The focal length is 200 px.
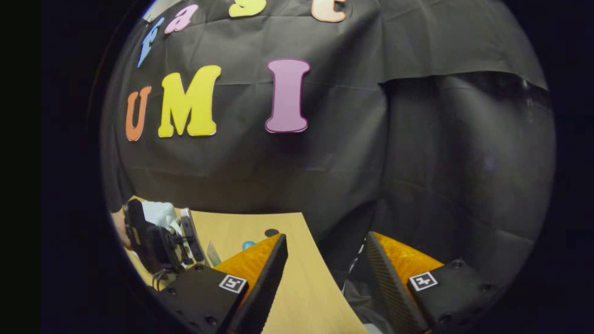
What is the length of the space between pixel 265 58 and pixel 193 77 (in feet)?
1.080

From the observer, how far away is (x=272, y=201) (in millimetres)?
855

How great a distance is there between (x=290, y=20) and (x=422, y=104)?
0.733 meters

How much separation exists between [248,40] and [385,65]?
0.678 meters

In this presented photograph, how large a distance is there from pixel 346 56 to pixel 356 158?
0.552 meters

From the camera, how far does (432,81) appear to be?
0.585 m

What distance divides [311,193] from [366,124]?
0.439m

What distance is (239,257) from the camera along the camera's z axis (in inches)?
4.13

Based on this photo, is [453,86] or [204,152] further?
[204,152]

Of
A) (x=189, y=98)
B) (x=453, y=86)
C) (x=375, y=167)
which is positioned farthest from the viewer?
(x=375, y=167)

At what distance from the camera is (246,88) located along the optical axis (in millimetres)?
719

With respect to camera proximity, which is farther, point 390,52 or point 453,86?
point 390,52

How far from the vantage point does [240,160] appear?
78.7 centimetres

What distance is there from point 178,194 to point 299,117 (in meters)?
0.677

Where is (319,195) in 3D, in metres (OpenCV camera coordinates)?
(0.099, 0.145, 0.880)

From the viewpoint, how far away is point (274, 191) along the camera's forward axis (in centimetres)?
84.4

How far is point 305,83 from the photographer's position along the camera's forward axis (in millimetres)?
738

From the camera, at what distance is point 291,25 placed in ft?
2.196

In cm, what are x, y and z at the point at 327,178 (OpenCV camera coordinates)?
(13.6, 5.5, 86.9)

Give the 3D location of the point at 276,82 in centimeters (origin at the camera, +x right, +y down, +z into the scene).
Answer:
(-8.9, -37.8, 71.4)

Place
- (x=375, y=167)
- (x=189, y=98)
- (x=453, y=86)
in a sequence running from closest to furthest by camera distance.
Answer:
(x=453, y=86) → (x=189, y=98) → (x=375, y=167)

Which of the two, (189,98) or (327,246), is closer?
(189,98)

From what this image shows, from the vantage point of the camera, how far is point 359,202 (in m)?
0.934
